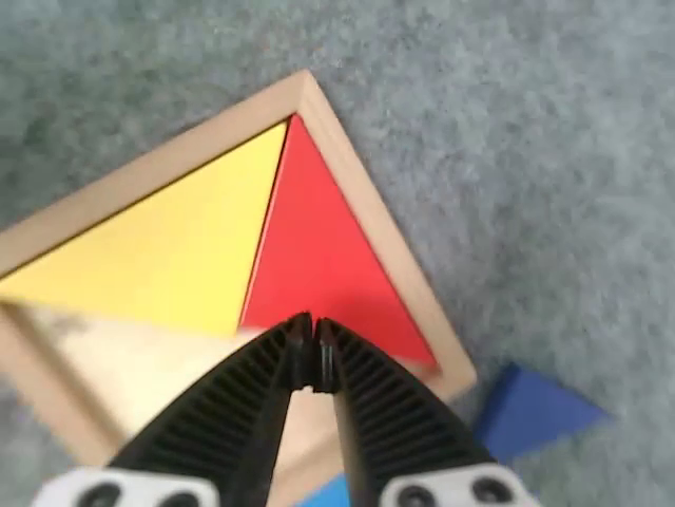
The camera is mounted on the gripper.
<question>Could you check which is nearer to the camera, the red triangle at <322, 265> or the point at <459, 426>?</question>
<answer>The point at <459, 426>, I think.</answer>
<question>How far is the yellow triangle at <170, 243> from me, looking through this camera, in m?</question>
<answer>0.140 meters.</answer>
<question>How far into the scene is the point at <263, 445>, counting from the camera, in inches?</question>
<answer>That's 3.6 inches.</answer>
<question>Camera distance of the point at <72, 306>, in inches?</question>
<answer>It's 5.4 inches away.</answer>
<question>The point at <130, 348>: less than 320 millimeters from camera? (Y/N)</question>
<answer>Y.</answer>
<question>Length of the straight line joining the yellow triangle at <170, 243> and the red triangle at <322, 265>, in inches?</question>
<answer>That's roughly 1.8 inches.</answer>
